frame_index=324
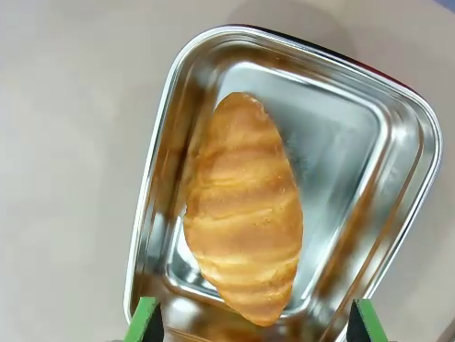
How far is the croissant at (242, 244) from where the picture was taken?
0.168 m

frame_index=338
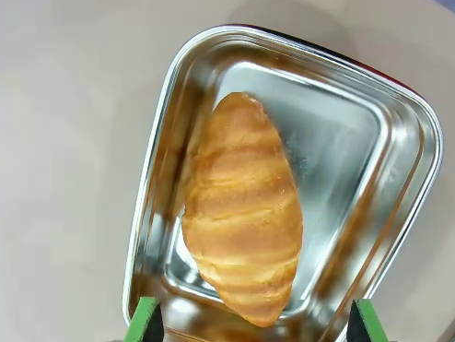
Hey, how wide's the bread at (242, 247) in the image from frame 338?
0.062 m

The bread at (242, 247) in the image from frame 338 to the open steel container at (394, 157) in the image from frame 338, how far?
0.096 m

